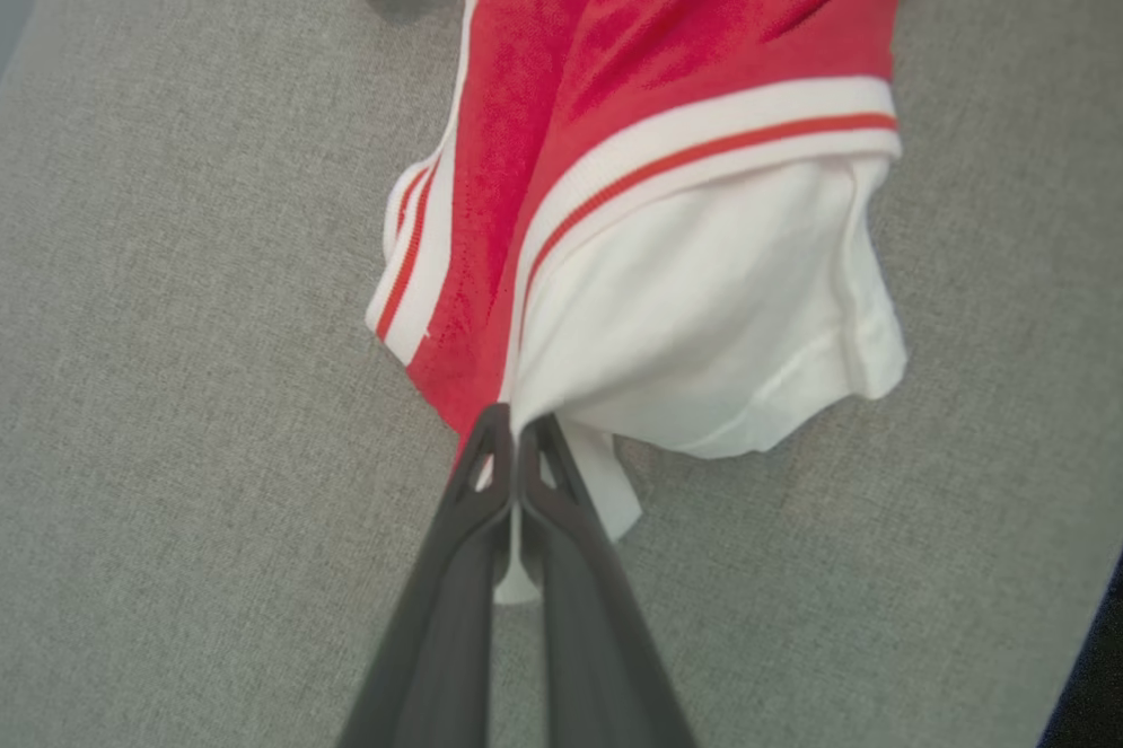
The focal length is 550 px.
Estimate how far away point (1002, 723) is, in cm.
15.1
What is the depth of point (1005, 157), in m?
0.15
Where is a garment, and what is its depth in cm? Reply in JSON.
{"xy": [720, 133], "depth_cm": 10.8}
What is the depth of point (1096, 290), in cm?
14.8
